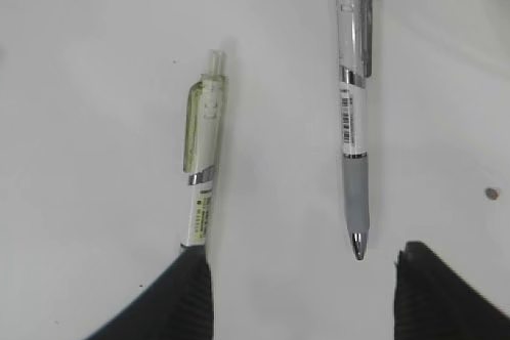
Prompt: What sign is the grey pen near (350,121)'s horizontal offset from centre if rightward counts as positive, negative or positive?
Response: positive

Prompt: Spin the picture half a turn in its own plane. Which side of the grey pen near (350,121) is the green pen near (203,146) on then, right or left?
Response: right

